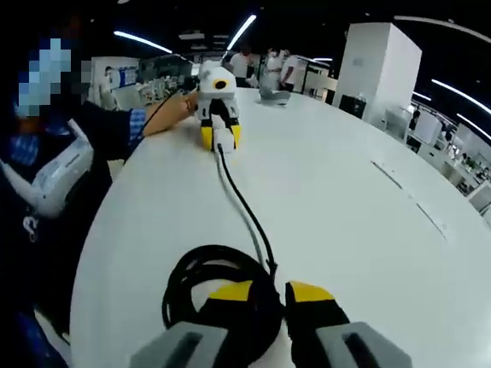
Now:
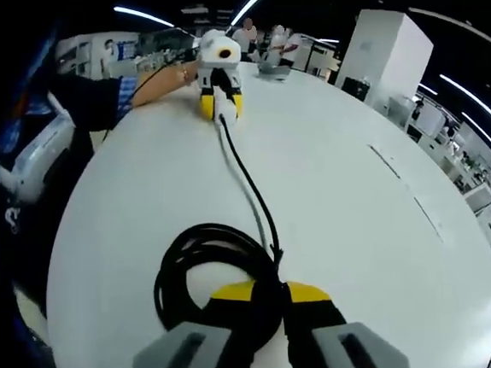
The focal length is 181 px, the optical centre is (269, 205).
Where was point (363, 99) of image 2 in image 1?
[360, 116]
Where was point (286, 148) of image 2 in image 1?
[298, 171]
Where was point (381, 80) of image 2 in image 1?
[376, 95]
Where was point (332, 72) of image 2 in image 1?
[329, 91]
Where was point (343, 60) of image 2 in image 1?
[338, 78]
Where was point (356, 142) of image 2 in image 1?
[359, 159]
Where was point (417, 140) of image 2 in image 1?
[416, 150]
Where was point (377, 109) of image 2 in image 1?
[375, 124]
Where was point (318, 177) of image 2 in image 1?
[329, 194]
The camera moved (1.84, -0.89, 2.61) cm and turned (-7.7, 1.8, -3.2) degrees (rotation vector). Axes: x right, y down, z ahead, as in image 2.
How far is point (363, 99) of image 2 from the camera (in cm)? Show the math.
Same point in image 1: (360, 116)
Lens distortion: too large to triangulate
Estimated depth ≈ 222.0 cm
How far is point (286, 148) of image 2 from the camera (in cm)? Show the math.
Same point in image 1: (298, 171)
Lens distortion: small
Without the rotation = (298, 171) rotated by (7.7, -1.8, 3.2) degrees = (296, 147)
Shift in x = 296 - 286 = 10 px
Pixels from centre = 296 - 269 = 27 px
Depth = (focal length × move right - pixels from centre × move ahead) / shift = (181 × 1.84 - 27 × 2.61) / 10 = (333.04 - 70.47) / 10 = 262.57 / 10 = 26.3 cm
